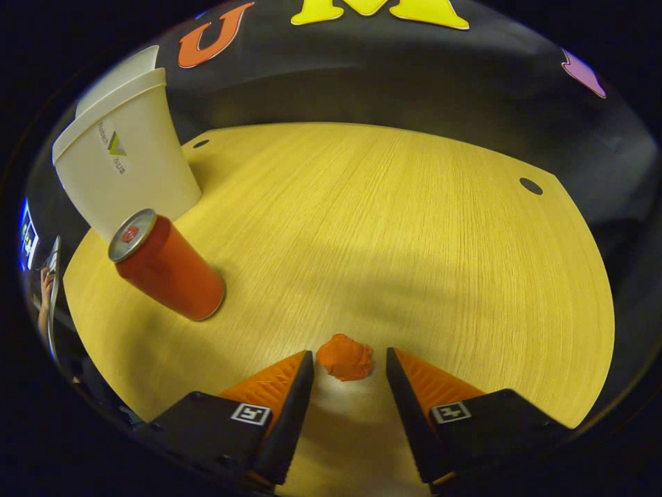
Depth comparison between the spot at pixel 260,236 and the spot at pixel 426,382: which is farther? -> the spot at pixel 260,236
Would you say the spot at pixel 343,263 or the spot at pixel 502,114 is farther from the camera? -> the spot at pixel 502,114
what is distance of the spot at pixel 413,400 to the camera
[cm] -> 7.1 cm
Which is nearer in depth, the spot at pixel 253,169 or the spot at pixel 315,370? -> the spot at pixel 315,370
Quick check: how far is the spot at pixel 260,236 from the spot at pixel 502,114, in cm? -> 54.1 cm
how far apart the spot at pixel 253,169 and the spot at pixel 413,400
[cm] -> 41.1 cm
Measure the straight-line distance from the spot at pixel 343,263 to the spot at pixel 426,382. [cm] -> 14.9 cm
